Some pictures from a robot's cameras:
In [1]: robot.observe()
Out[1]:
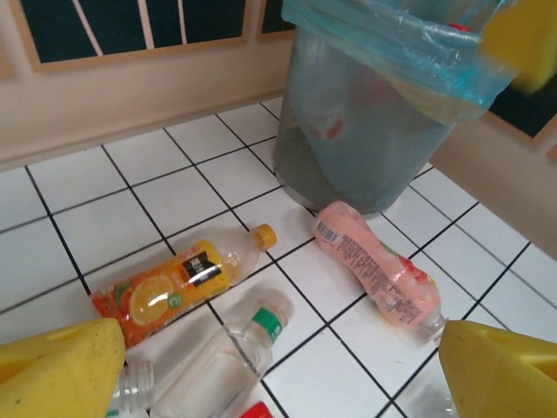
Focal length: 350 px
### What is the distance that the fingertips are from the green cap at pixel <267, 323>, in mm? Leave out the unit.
255

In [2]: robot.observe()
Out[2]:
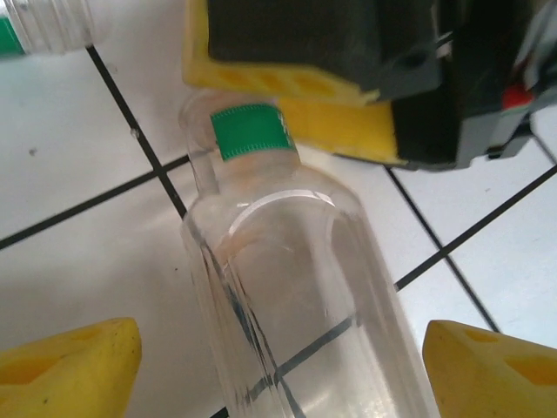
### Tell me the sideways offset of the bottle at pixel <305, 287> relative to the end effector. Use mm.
right: 10

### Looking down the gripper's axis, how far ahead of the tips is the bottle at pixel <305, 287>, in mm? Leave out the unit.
49

